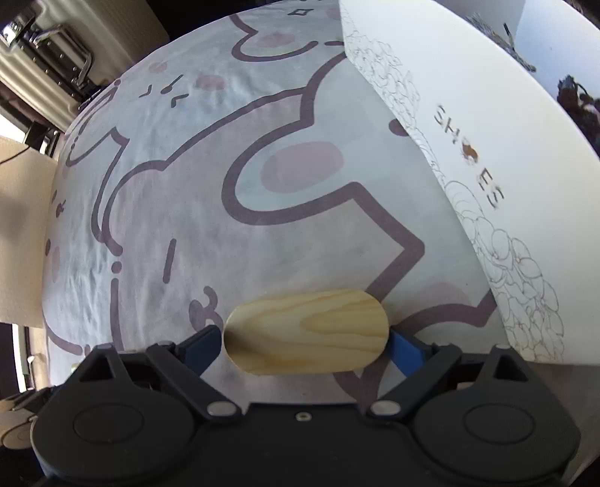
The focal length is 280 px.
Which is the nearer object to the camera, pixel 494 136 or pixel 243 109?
pixel 494 136

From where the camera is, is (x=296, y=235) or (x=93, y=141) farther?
(x=93, y=141)

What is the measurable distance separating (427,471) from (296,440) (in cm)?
2.6

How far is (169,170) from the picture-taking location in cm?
22.3

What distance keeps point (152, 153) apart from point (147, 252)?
0.109 metres

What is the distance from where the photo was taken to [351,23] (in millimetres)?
167

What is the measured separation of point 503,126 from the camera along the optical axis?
8.4 cm

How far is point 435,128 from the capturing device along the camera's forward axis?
14.2cm

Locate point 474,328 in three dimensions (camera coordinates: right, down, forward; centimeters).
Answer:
(10.3, 4.2, 14.5)

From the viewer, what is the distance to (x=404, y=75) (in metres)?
0.143

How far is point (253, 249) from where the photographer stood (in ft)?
0.607

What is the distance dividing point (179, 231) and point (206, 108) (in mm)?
135

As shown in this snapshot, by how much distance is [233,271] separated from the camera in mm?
184

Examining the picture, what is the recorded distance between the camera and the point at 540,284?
0.314 ft

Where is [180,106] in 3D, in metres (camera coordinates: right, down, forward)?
(-0.136, -0.167, 0.249)

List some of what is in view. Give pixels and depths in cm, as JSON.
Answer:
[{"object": "block", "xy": [306, 335], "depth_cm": 12.2}, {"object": "white shoe box", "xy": [498, 124], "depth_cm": 8.6}]

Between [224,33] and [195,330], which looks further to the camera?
[224,33]

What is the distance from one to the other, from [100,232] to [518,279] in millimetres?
341
